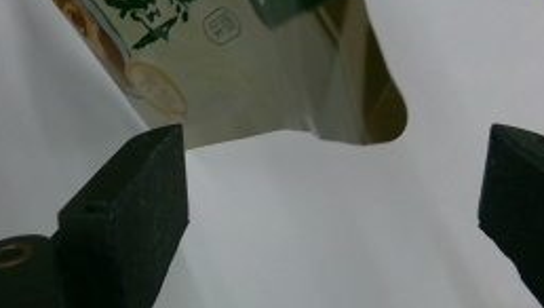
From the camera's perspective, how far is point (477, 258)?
294mm

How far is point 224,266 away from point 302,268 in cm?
4.4

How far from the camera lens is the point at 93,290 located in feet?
0.221

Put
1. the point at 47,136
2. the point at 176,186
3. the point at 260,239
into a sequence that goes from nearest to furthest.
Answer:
1. the point at 176,186
2. the point at 47,136
3. the point at 260,239

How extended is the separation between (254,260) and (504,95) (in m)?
0.223

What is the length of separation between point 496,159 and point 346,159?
0.187 metres

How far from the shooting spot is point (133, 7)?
0.148 metres

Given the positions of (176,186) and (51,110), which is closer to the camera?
(176,186)

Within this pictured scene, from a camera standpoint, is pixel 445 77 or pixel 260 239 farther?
pixel 445 77

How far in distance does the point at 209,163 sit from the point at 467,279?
17.7cm

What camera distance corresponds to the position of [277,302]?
0.820 ft

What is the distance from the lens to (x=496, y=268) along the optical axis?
0.974 feet

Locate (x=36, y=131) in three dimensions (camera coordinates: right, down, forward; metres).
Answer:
(-0.115, -0.011, 0.230)

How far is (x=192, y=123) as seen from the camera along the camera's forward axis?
17.6cm

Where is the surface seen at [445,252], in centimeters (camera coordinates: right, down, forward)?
(11.0, 6.2, 28.8)

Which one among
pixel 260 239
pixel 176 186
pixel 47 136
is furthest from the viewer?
pixel 260 239

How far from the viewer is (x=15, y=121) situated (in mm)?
228

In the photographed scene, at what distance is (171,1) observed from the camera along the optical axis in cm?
13.7

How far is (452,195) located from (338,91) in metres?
0.237

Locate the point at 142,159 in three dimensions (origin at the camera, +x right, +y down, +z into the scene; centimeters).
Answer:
(-2.2, 0.1, 7.9)

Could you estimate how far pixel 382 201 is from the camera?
281 mm

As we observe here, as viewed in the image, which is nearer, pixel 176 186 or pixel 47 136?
pixel 176 186

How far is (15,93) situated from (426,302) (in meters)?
0.254
